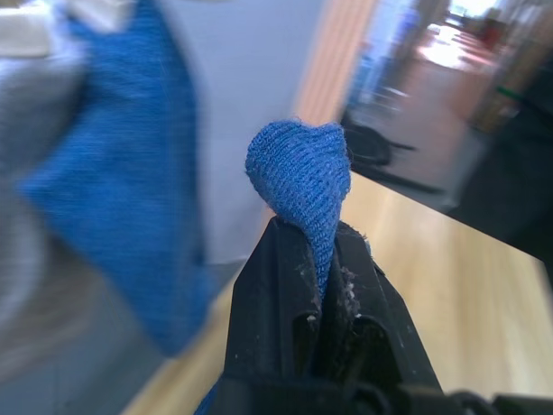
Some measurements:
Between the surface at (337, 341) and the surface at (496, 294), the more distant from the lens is the surface at (496, 294).
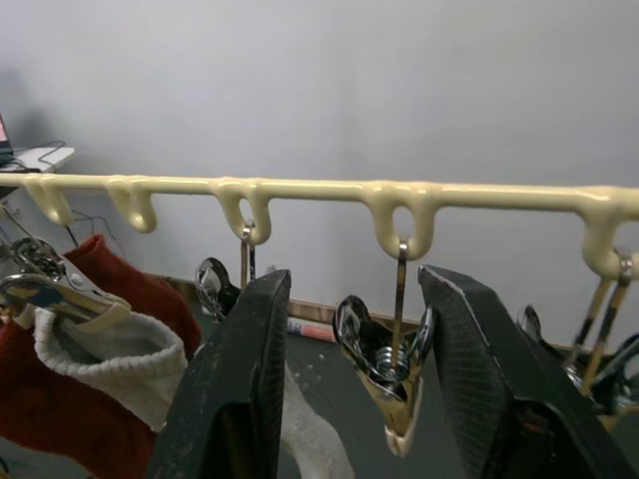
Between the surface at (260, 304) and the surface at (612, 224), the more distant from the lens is the surface at (612, 224).
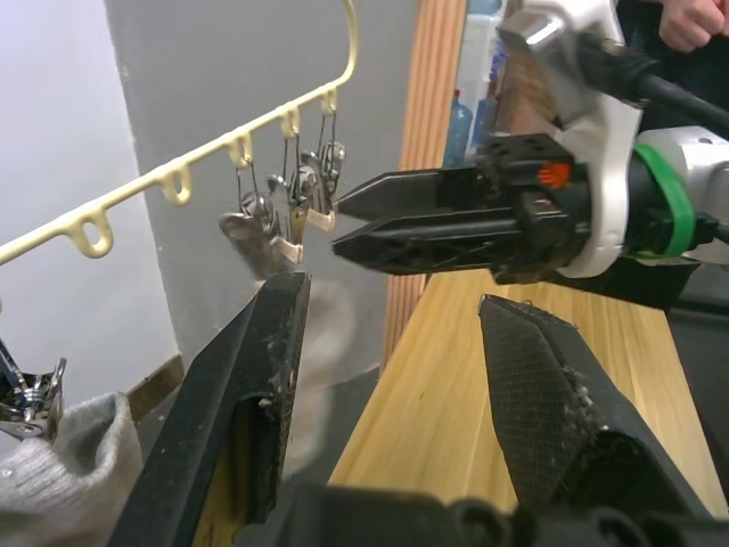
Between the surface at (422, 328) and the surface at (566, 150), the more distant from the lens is the surface at (422, 328).
